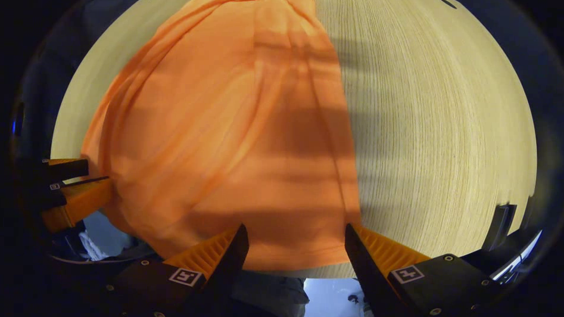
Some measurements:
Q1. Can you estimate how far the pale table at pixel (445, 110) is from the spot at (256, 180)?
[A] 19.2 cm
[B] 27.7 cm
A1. A

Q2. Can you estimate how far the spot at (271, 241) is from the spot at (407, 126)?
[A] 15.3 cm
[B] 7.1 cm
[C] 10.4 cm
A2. A

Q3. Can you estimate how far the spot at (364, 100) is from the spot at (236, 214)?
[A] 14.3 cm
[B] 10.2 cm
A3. A

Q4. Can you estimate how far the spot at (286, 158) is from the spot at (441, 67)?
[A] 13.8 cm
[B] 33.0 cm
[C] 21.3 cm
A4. C

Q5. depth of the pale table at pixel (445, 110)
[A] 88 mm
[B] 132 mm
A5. B

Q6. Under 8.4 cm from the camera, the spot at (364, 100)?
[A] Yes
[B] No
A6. B

